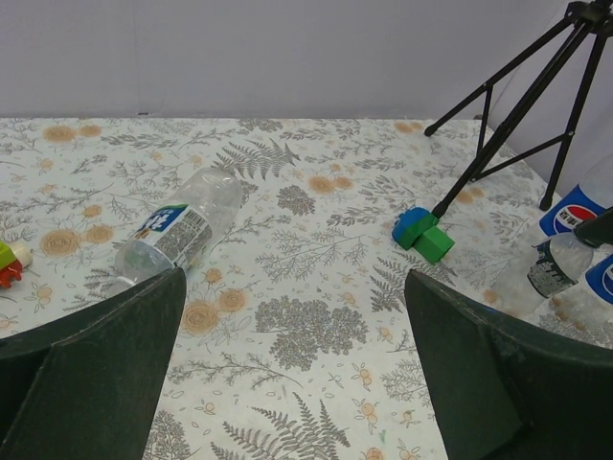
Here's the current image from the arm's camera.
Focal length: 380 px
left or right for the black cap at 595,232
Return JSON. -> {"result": "right"}
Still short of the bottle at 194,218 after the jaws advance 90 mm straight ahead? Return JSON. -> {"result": true}
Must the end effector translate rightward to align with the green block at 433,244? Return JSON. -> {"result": true}
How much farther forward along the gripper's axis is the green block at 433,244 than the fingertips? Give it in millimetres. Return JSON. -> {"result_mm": 239}
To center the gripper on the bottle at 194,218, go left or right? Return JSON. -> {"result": "left"}
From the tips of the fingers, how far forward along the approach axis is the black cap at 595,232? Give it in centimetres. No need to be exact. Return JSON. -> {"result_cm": 18}
